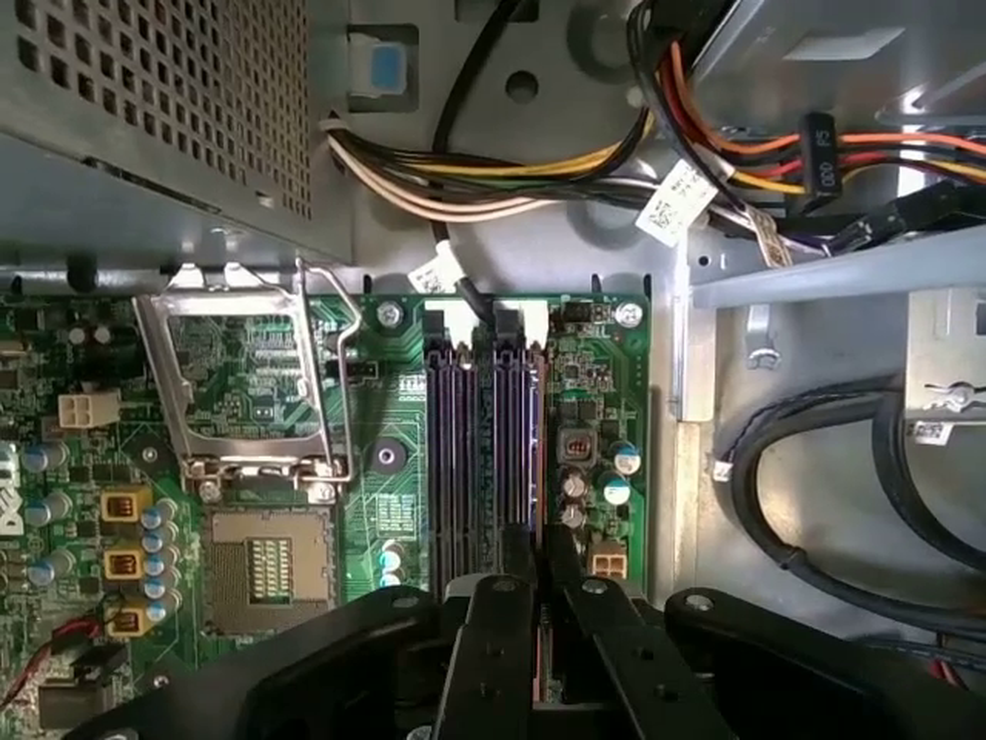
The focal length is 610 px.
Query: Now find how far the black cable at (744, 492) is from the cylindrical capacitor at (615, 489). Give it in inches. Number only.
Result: 1.9
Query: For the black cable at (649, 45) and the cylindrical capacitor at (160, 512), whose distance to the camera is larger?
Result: cylindrical capacitor
